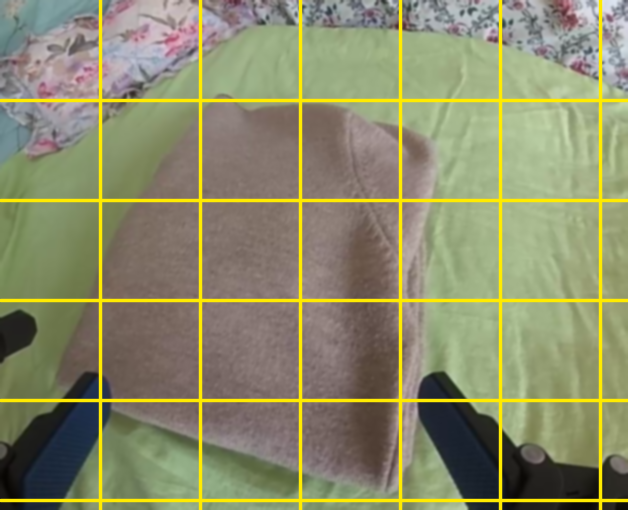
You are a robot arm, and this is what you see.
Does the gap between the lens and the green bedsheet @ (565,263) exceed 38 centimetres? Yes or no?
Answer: No.
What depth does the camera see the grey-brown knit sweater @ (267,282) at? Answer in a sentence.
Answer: It's roughly 20.6 centimetres from the lens.
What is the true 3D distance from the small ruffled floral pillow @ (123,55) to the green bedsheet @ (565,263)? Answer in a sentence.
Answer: The distance is about 64.3 centimetres.
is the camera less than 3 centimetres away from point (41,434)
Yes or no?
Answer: No.
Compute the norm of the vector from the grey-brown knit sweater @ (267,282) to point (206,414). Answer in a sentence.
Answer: The distance is about 8.0 centimetres.
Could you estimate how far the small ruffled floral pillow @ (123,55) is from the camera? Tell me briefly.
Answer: 47.6 centimetres or so.
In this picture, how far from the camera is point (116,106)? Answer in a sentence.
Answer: I'd say 49.8 centimetres.
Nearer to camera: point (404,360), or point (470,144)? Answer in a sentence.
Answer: The closer one is point (404,360).
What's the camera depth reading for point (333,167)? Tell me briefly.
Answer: Approximately 25.9 centimetres.
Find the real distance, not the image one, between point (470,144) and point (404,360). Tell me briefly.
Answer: About 26.0 centimetres.
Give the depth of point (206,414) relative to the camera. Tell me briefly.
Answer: Depth: 17.8 centimetres.
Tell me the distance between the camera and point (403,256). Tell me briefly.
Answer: 21.3 centimetres from the camera.
